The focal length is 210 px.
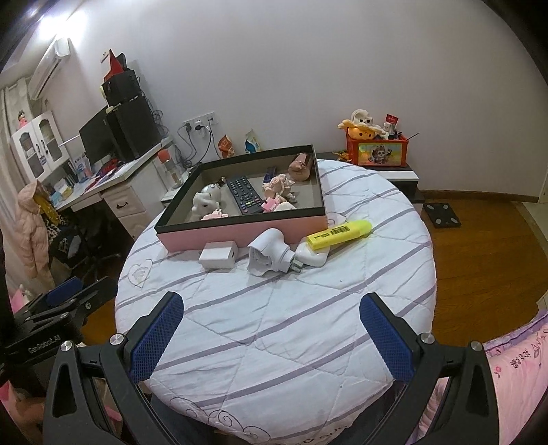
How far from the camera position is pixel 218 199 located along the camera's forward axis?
400 millimetres

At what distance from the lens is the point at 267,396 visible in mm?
162

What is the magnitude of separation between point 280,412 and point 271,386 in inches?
1.17

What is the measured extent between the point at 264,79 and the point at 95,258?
6.288 feet

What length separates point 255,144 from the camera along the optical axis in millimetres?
1170

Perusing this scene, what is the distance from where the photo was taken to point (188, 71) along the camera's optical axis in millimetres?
927

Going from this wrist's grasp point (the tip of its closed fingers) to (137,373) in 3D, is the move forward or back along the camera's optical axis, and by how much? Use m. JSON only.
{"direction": "back", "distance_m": 0.073}

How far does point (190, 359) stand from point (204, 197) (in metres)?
0.272

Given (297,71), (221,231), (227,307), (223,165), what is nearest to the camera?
(227,307)

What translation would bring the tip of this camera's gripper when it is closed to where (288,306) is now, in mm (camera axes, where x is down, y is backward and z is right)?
(48, -106, 20)

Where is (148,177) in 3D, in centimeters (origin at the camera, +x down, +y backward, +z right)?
(-33.2, -105.6, -71.2)

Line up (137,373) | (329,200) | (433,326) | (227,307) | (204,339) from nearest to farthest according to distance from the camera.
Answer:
(137,373)
(204,339)
(227,307)
(329,200)
(433,326)

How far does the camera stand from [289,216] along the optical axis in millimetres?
277

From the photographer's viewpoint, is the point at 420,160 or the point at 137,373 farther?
the point at 420,160

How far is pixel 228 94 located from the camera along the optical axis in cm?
103.8

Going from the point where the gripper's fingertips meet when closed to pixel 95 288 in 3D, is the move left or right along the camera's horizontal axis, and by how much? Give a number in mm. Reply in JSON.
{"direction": "left", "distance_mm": 135}

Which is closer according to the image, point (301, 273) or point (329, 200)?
point (301, 273)

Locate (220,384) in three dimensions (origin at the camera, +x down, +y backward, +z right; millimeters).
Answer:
(159, -178, -53)

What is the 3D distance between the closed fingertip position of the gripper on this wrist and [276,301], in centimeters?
12.3

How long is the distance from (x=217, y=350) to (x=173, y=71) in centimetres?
146.0

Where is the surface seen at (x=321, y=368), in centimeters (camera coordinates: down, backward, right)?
(13.1, -17.3, 5.0)

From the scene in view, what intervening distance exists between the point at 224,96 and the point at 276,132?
0.394 metres

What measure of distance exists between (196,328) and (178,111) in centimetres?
138.5

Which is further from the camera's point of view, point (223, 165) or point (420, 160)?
point (420, 160)

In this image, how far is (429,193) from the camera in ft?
4.070

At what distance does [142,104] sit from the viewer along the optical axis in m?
0.969

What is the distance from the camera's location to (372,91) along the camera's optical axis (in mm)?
891
